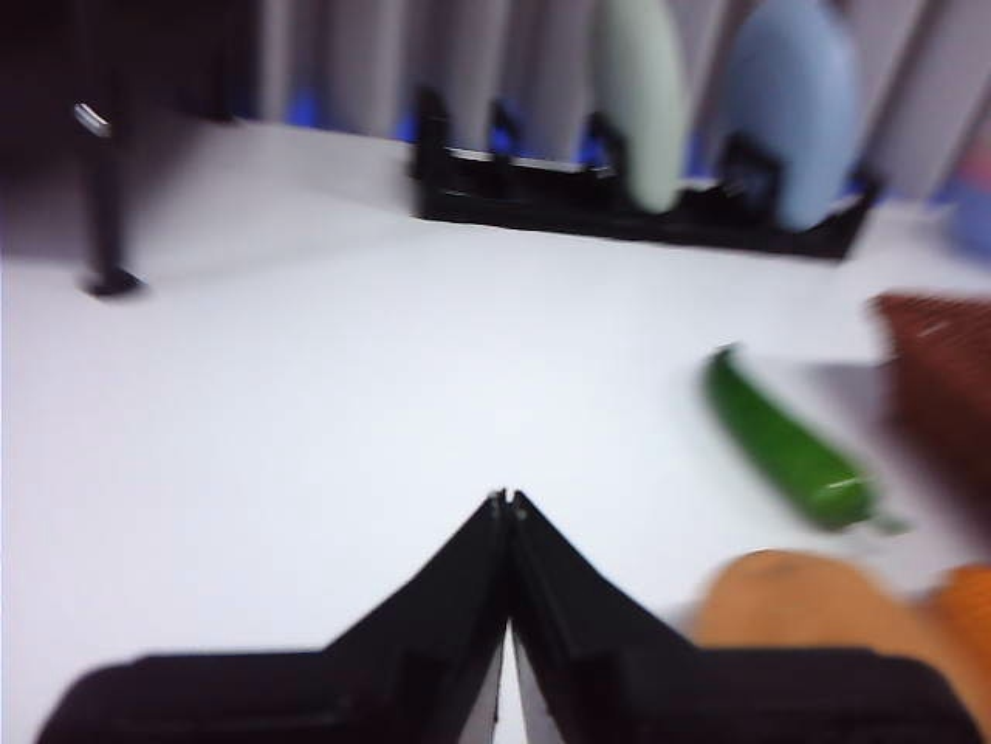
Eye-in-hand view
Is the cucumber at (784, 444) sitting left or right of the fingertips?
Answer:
right
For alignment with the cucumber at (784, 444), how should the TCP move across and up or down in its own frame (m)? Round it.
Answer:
0.13 to the right, 0.08 down
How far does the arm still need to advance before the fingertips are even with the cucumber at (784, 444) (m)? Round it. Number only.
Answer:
0.19
